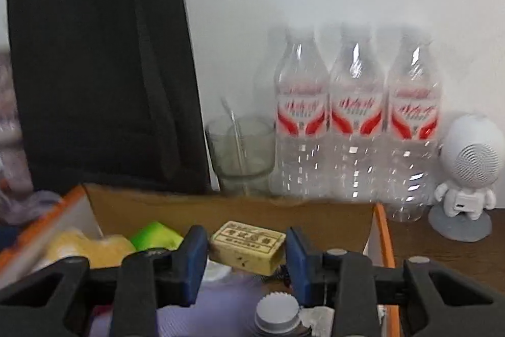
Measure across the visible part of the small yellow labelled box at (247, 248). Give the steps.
Physical size ≈ 1.7 cm
Endpoints: (242, 270), (253, 225)
Apparent size = √((253 - 242)² + (270 - 225)²) = 46 px
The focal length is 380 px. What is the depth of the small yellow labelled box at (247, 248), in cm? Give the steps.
Distance = focal length · physical size / apparent size = 380 · 1.7 / 46 = 14.0 cm
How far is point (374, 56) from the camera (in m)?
0.38
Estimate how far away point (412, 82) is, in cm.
36.6
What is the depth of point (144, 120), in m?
0.40
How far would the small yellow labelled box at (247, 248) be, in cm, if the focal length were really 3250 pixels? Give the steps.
Distance = focal length · physical size / apparent size = 3250 · 1.7 / 46 = 120.1 cm
